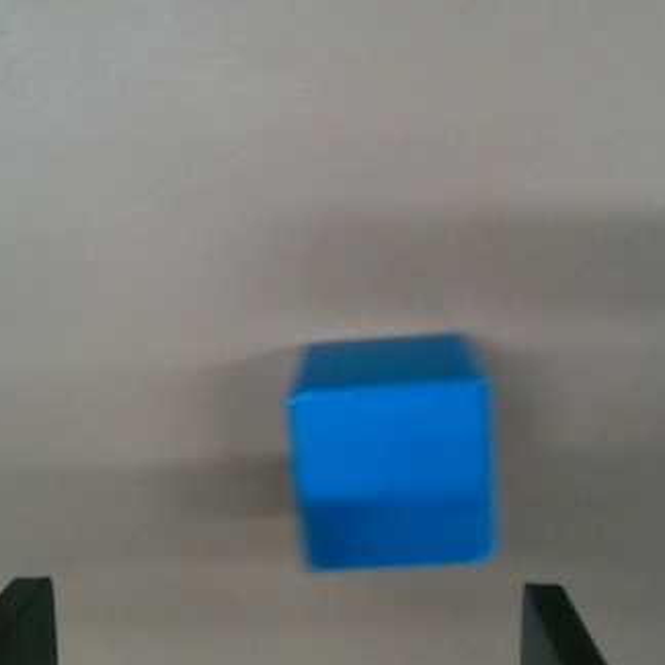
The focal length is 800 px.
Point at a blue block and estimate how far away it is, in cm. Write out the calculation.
Location: (388, 446)
Endpoints: (290, 457), (493, 447)
Size in pixels = sqrt((493 - 290)^2 + (457 - 447)^2) = 203 px
Real size: about 5.0 cm
Depth = focal length * real size / size in pixels = 800 * 5.0 / 203 = 19.7 cm
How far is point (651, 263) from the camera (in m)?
0.23
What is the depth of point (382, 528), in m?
0.20
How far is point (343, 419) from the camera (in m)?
0.20
